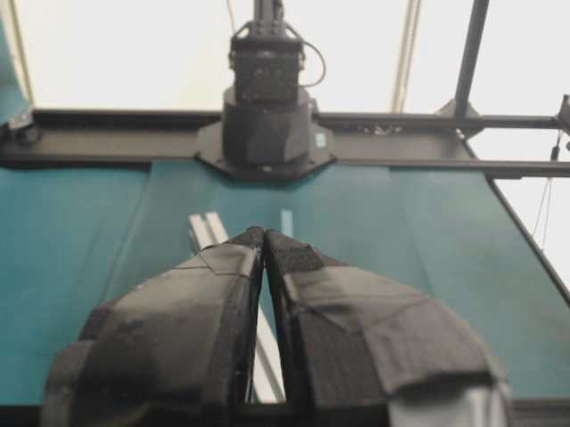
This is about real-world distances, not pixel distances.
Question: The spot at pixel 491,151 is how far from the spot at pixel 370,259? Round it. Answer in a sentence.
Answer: In the real scene, the spot at pixel 370,259 and the spot at pixel 491,151 are separated by 56 cm, point to point.

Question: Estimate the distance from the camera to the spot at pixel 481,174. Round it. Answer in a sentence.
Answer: Measured from the camera, the spot at pixel 481,174 is 85 cm away.

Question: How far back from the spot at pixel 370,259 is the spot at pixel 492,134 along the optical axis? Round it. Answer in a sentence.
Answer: Relative to the camera, the spot at pixel 492,134 is deeper than the spot at pixel 370,259 by 42 cm.

